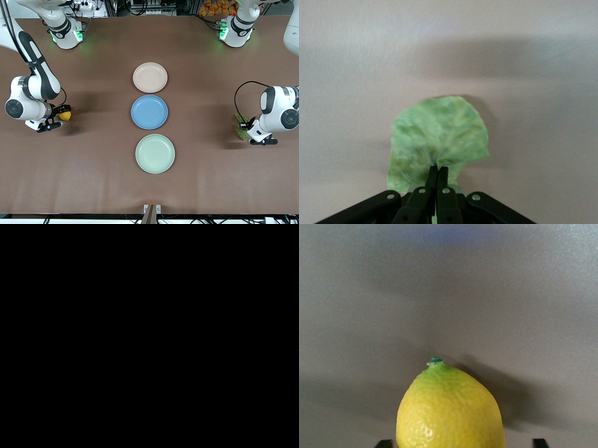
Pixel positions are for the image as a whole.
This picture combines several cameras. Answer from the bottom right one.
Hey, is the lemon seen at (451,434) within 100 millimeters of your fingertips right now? Yes
